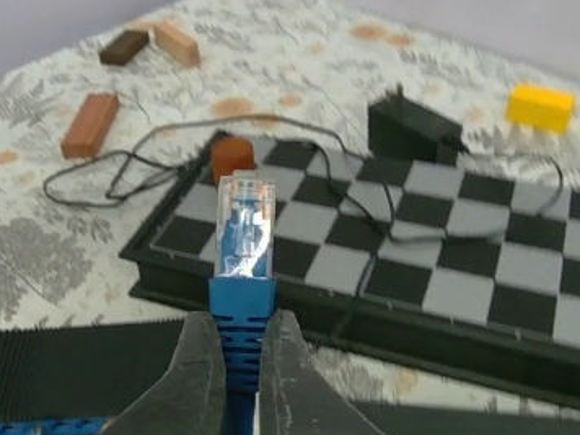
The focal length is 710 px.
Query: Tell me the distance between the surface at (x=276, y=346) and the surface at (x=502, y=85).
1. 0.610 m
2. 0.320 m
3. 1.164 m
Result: 1. 0.610 m
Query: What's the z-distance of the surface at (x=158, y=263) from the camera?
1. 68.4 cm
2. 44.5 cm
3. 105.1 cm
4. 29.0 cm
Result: 2. 44.5 cm
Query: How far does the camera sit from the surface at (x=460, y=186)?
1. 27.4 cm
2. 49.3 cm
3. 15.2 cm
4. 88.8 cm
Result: 2. 49.3 cm
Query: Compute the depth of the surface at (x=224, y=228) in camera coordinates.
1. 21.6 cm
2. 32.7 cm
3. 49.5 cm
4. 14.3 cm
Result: 4. 14.3 cm
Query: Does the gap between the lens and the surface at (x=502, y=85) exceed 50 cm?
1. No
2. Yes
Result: 2. Yes
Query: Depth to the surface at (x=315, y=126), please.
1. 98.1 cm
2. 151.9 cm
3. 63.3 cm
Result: 3. 63.3 cm
